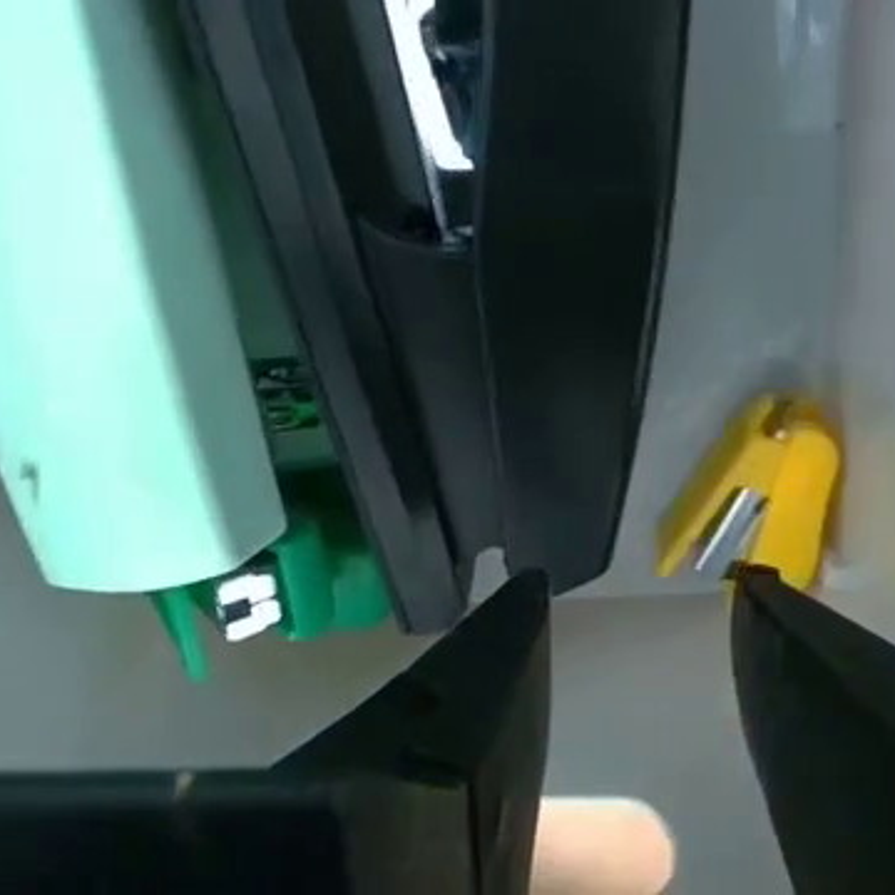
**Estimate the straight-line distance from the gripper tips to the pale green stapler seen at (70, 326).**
0.076 meters

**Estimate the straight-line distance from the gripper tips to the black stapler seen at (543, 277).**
0.044 meters

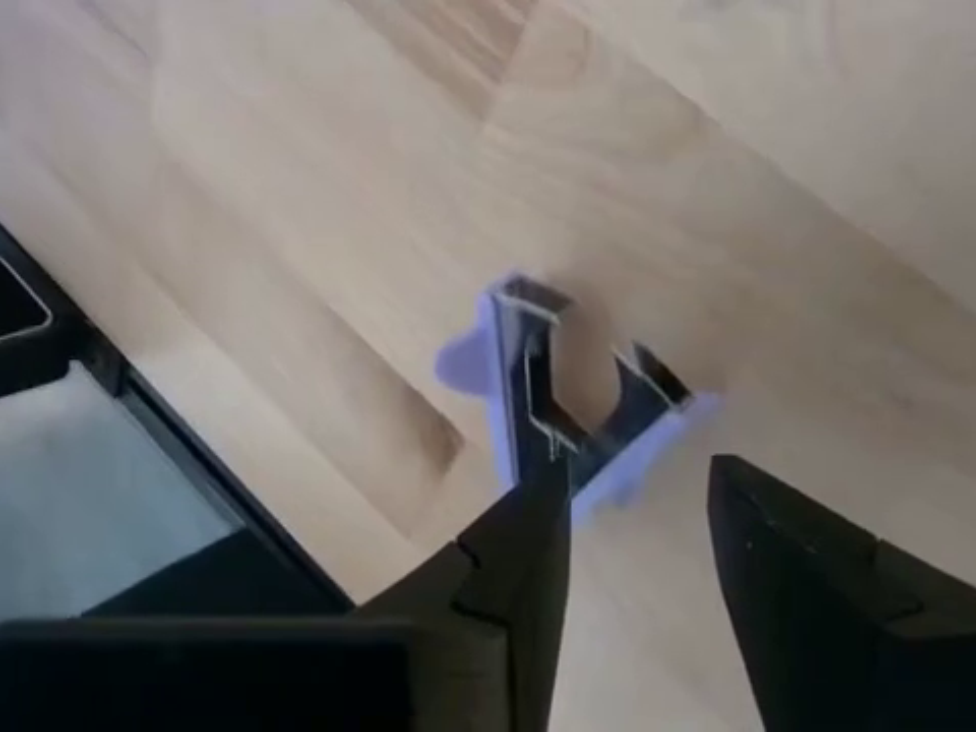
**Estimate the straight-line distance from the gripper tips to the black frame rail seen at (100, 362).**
0.230 meters

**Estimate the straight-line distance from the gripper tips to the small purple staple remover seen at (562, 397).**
0.043 meters

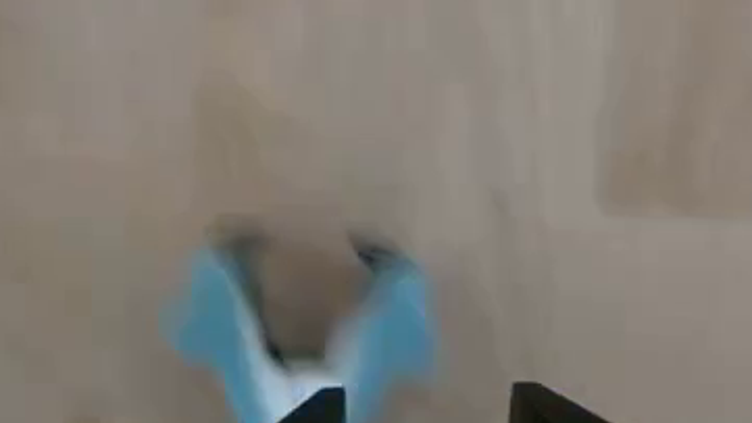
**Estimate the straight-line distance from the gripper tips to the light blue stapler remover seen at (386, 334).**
0.040 meters

